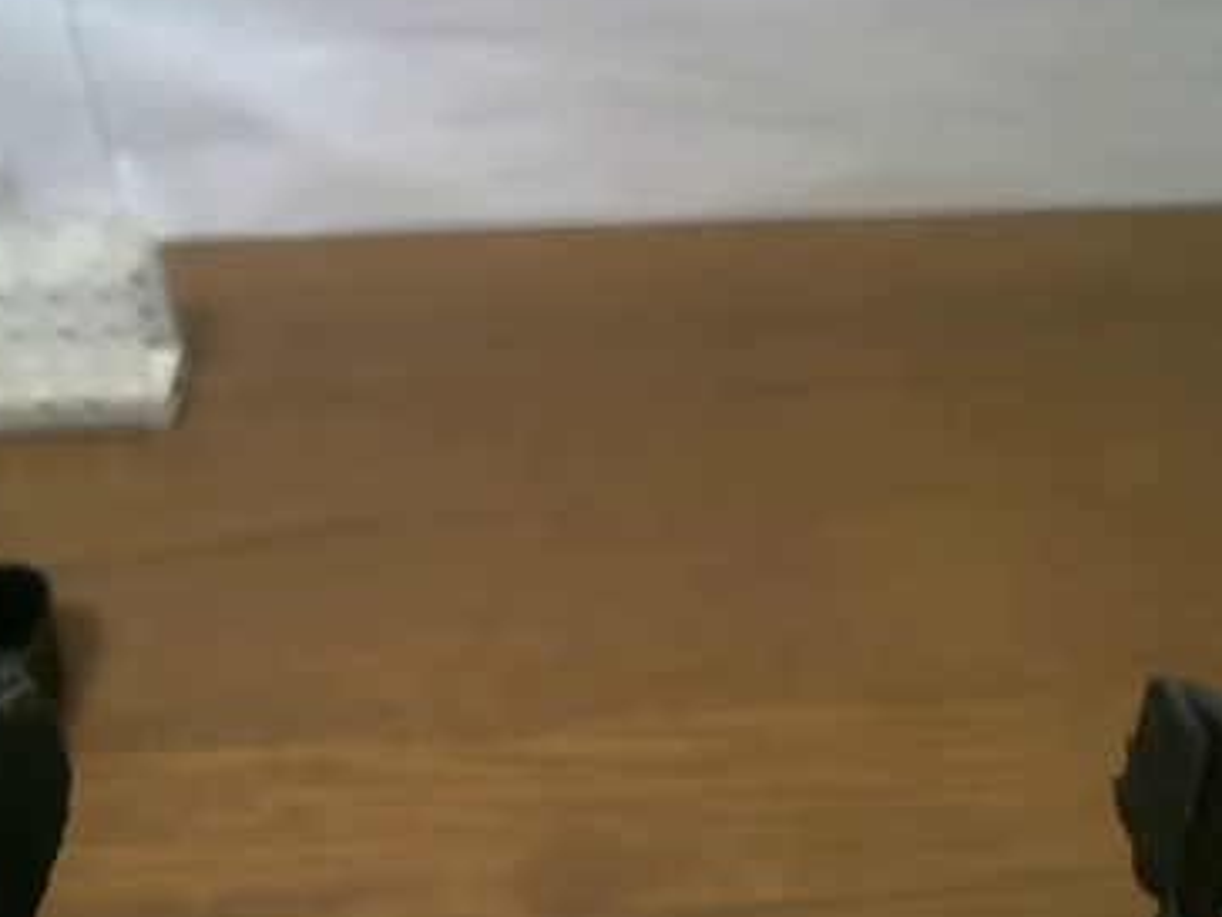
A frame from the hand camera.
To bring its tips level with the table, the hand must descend ten inches.
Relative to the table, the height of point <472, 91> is three inches.
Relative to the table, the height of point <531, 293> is zero inches.
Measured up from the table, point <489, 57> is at four inches.
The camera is thirteen inches above the table.
